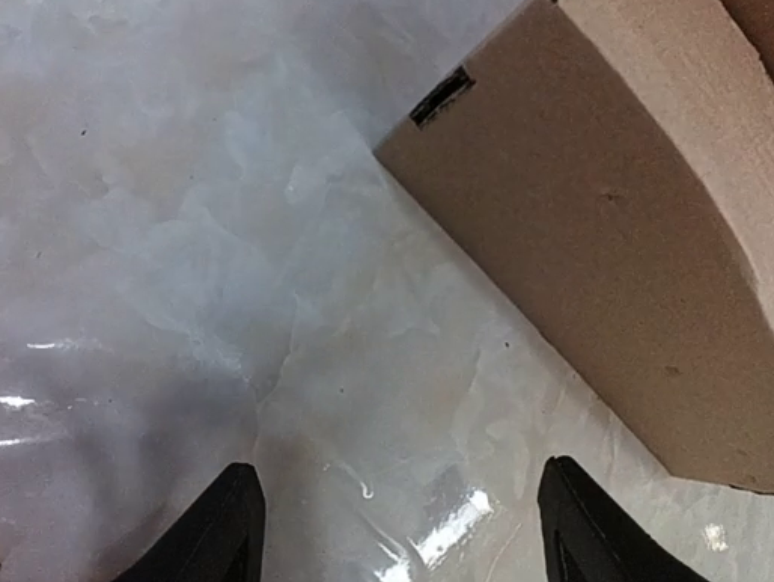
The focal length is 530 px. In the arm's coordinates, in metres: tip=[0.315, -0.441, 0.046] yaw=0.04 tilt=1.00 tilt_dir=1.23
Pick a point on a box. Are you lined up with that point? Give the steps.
Box: at (613, 157)
Spot straight below the gripper: (328, 479)
Offset right in the image: about 0.029 m
Offset up in the image: about 0.060 m
Image right, in the arm's axes = (cos(yaw), sin(yaw)) = (cos(0.04), sin(0.04)) = (0.999, 0.040)
Image up, in the arm's axes = (-sin(yaw), cos(yaw)) = (-0.040, 0.999)
Move = offset right * image right + offset up * image up = 0.029 * (0.999, 0.040) + 0.060 * (-0.040, 0.999) = (0.027, 0.061) m
New position = tip + move = (0.315, -0.441) + (0.027, 0.061) = (0.342, -0.380) m
Distance to move = sqrt(0.027^2 + 0.061^2) = 0.067 m
Lined up (within 0.02 m)? 0.067 >= 0.02, so no
